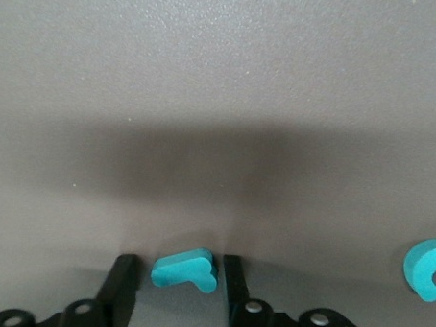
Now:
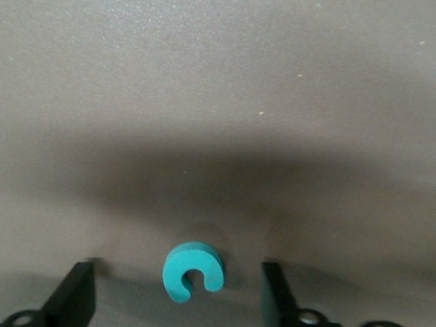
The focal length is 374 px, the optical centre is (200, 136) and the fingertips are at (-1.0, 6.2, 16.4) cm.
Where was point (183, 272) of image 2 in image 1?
[435, 270]
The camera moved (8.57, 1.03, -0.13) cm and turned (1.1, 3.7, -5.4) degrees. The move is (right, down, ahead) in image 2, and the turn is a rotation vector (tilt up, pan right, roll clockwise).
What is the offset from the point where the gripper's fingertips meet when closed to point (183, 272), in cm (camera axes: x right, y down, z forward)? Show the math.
Same point in image 1: (435, 270)
Lens distortion: small
With the camera's turn undone = (435, 270) rotated by (-1.1, -3.7, 5.4) degrees = (391, 293)
Disparity in x = 391 - 183 = 208 px
Pixels from centre = 391 - 200 = 191 px
Depth = (focal length * move right - pixels from centre * move ahead) / disparity = (374 * 8.57 - 191 * (-0.13)) / 208 = (3205.18 - (-24.83)) / 208 = 3230.01 / 208 = 15.5 cm
Right of the camera = (x - centre x) * depth / focal length = (183 - 200) * 15.5 / 374 = -0.7 cm
Down from the camera = (y - centre y) * depth / focal length = (272 - 136) * 15.5 / 374 = 5.6 cm
From the fingertips = (right, down, depth) - fingertips = (-0.7, 5.6, 15.5) - (-1.0, 6.2, 16.4) = (0.3, -0.6, -0.9) cm
Between the fingers? yes
